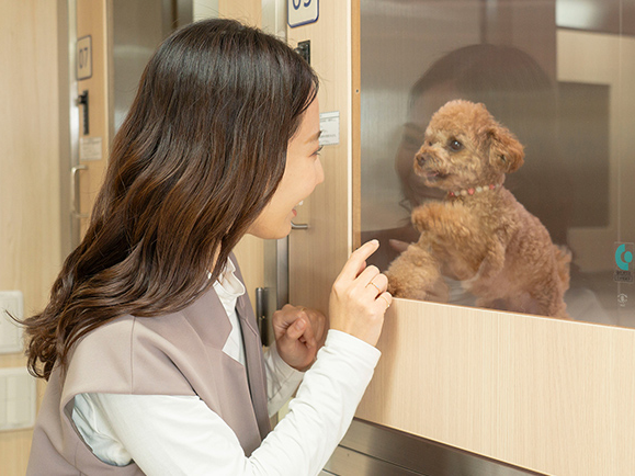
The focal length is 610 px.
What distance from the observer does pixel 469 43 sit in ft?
2.60

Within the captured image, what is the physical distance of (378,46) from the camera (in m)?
0.92

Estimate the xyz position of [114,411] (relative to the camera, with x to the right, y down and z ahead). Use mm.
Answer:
(-232, 199, 708)

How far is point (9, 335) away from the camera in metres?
1.60

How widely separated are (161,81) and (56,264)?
1081 millimetres

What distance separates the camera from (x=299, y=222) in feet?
3.51

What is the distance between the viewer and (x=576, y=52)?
0.69 meters

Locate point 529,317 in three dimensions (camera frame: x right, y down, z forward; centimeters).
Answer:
(25, 10, 73)

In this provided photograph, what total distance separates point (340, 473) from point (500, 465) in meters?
0.38

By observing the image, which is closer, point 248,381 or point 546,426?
point 546,426

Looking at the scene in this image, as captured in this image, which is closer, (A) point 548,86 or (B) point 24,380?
(A) point 548,86

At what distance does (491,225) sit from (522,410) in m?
0.23

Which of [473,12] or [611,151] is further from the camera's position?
[473,12]

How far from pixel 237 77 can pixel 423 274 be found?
0.38m

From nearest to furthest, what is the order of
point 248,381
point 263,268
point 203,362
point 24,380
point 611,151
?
1. point 611,151
2. point 203,362
3. point 248,381
4. point 263,268
5. point 24,380

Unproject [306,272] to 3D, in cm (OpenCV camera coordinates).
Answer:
(-2, 6, 107)

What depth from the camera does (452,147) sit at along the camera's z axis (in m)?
0.84

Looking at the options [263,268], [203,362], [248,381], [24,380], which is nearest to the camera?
[203,362]

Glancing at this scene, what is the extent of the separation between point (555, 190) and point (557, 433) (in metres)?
0.29

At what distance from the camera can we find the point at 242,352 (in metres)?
0.93

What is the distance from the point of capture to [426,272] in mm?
881

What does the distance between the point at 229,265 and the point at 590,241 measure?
517mm

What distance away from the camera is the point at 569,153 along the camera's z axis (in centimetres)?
70
